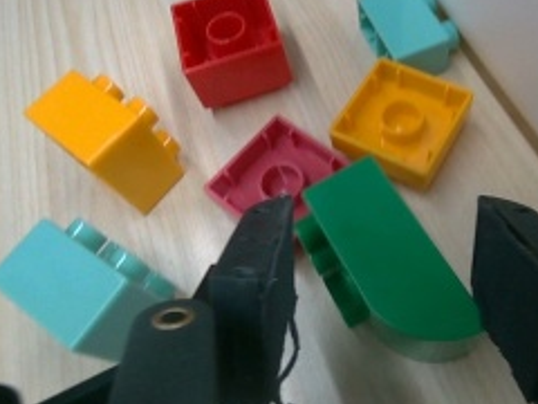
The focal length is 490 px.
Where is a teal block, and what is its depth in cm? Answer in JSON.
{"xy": [70, 277], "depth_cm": 11.1}
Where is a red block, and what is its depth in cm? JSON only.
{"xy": [236, 66], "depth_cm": 15.0}
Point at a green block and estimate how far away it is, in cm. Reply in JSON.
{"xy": [357, 259], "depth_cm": 9.7}
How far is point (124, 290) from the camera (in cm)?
10.9
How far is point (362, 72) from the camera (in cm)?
16.8
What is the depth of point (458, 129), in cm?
14.4
